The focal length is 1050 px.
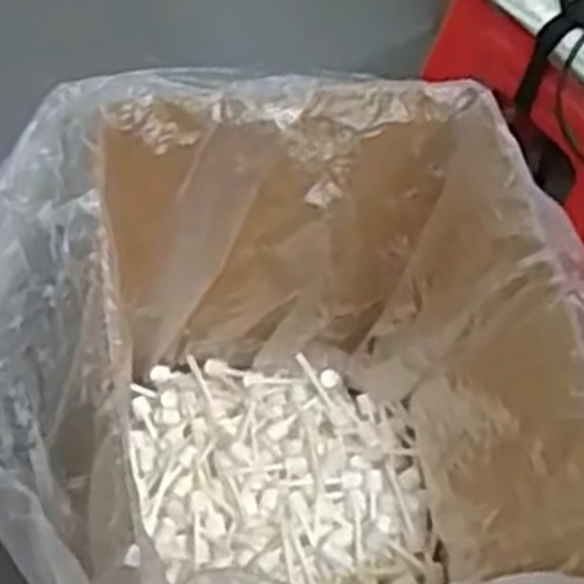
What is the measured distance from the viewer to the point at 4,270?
0.756 meters

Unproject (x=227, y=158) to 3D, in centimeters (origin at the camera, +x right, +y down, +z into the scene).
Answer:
(-5.2, -10.8, 84.2)

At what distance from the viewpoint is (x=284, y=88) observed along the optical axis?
844 mm

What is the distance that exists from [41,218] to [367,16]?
1148 millimetres

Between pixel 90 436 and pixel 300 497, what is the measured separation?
349 mm

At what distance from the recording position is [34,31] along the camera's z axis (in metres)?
1.728

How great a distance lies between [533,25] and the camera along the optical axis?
963 millimetres

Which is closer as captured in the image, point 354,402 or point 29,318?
point 29,318

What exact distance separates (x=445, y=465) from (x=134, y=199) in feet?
1.089

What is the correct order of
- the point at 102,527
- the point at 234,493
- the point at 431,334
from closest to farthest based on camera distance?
1. the point at 102,527
2. the point at 431,334
3. the point at 234,493

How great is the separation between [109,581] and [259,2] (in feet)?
4.328

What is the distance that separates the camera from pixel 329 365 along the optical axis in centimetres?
105.9

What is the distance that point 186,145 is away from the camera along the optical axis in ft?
2.718

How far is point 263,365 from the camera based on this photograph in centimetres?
106.8

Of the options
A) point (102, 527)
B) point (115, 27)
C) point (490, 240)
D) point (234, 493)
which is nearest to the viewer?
point (102, 527)

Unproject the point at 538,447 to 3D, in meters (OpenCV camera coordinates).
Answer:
(0.174, 0.109, 0.775)

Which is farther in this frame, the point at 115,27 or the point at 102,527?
the point at 115,27

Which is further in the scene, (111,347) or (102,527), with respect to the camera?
(111,347)

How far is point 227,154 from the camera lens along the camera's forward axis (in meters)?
0.839

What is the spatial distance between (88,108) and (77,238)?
0.465ft

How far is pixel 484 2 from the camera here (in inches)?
39.77

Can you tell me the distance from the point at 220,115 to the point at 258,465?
35.9 centimetres

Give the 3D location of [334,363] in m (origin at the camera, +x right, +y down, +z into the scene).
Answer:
(0.042, 0.070, 1.063)
